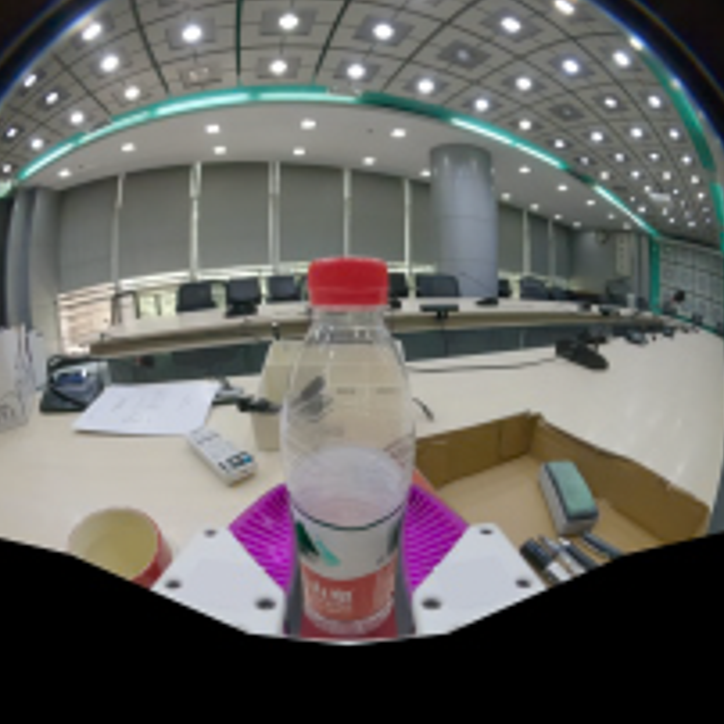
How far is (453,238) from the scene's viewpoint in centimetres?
398.2

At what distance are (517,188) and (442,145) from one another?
2453mm

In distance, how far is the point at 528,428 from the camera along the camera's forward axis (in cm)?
37.3

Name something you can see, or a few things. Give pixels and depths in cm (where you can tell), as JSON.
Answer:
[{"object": "capped bottle", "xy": [349, 446]}, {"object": "bench", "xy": [163, 464], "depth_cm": 35.4}, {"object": "cup", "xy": [120, 539], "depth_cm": 12.6}]

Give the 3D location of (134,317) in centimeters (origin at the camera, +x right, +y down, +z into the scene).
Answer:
(-347.8, -68.8, 383.0)

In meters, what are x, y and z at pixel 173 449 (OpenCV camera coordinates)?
(-0.278, 0.132, 0.391)

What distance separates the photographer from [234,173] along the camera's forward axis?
4165 mm

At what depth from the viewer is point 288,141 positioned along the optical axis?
11.702 ft

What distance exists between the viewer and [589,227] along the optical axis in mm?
6573

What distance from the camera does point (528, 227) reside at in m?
6.683

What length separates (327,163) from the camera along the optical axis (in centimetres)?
463.0

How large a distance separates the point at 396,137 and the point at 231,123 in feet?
7.350

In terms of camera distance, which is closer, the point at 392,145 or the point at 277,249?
the point at 392,145

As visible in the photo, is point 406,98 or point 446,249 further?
point 446,249

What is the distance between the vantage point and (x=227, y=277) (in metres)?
4.599

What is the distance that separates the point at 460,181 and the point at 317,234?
8.541ft

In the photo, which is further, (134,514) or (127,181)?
(127,181)

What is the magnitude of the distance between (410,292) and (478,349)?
3.084 m
